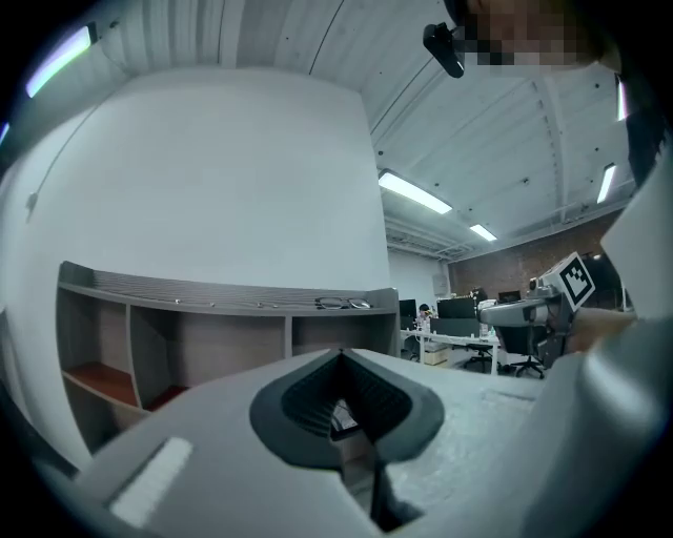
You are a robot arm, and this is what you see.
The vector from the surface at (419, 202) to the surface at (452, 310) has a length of 1.58 meters.
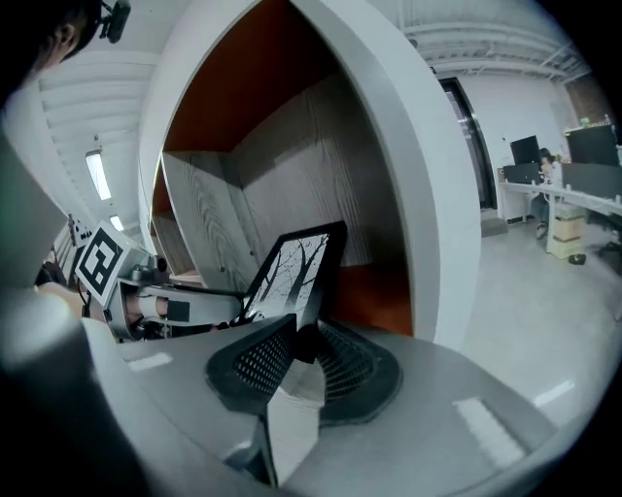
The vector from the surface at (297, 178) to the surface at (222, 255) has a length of 0.17 meters.
